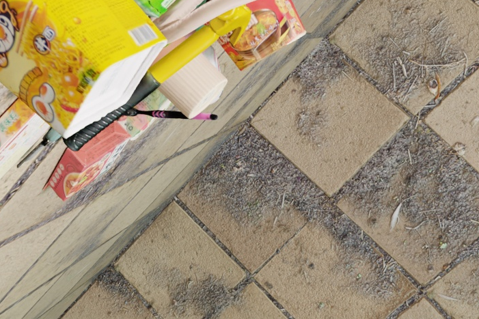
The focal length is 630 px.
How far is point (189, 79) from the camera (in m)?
0.867
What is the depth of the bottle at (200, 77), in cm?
103.0
